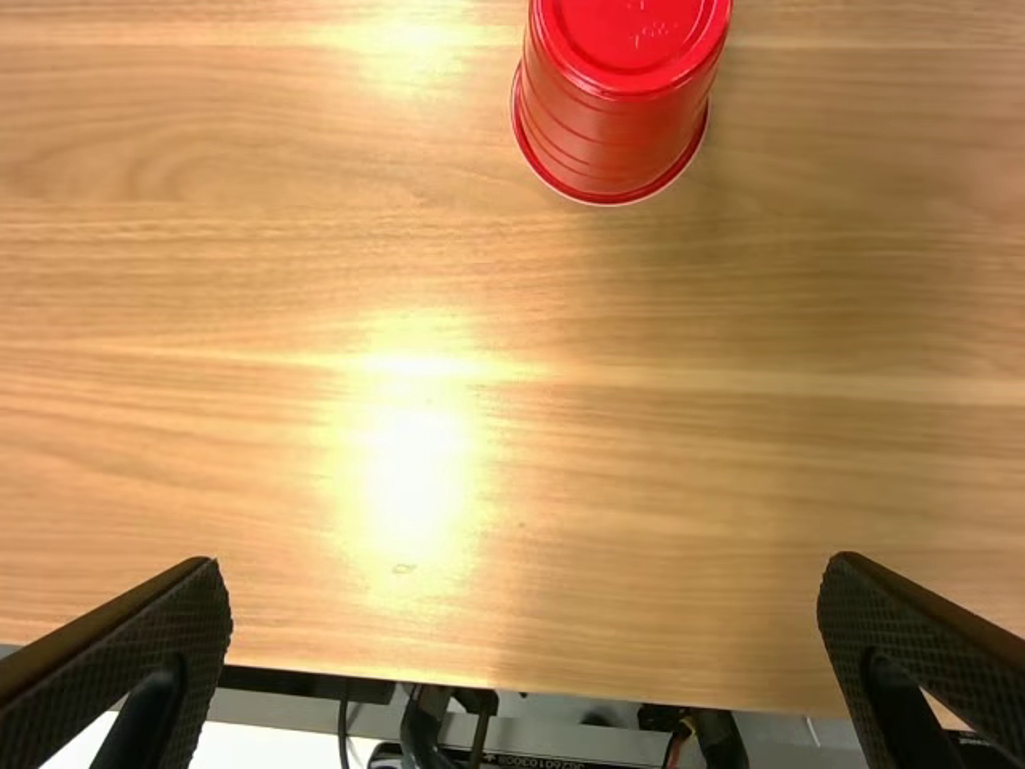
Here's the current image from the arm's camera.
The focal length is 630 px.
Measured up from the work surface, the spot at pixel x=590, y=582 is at 0.0 inches.
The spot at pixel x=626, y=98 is 4.1 inches above the work surface.
